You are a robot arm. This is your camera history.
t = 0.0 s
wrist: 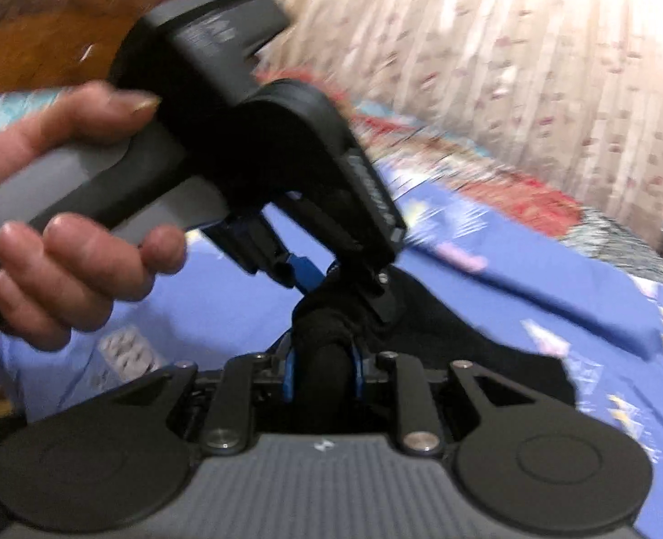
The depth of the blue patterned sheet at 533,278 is 17.8 inches.
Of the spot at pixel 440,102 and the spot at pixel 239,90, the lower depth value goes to the spot at pixel 239,90.
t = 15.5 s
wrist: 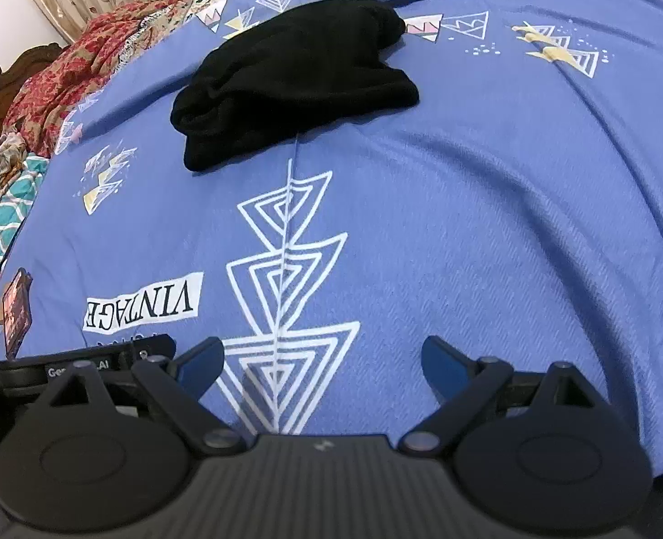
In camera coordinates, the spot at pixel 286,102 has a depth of 9.2 inches.
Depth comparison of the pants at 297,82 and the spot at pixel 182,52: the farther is the spot at pixel 182,52.
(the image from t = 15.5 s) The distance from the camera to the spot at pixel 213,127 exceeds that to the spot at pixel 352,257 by 3.1 inches.
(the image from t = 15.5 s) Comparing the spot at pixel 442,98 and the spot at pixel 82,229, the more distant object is the spot at pixel 82,229.
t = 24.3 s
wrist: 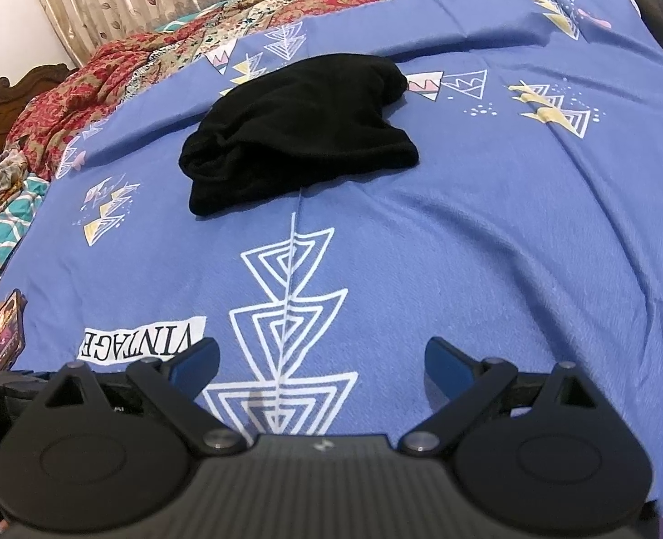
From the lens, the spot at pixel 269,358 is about 7.7 inches away.
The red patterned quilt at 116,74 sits 27.3 inches from the camera.
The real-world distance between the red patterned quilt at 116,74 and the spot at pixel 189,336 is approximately 35.5 inches.
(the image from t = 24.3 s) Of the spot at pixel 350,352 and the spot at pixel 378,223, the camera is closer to the spot at pixel 350,352.
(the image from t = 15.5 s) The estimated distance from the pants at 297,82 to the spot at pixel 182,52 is 16.7 inches.
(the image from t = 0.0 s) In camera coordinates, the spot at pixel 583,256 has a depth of 18.8 inches.
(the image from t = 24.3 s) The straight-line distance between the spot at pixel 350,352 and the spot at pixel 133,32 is 60.4 inches.
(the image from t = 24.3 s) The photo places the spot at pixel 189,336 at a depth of 9.0 inches.
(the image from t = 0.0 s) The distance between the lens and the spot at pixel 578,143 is 35.2 inches.
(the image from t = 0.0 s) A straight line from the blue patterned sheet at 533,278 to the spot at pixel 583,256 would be 5.6 inches long.
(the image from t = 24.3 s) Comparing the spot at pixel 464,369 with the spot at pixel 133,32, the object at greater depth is the spot at pixel 133,32.
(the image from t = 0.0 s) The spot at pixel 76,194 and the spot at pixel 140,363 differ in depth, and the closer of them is the spot at pixel 76,194.
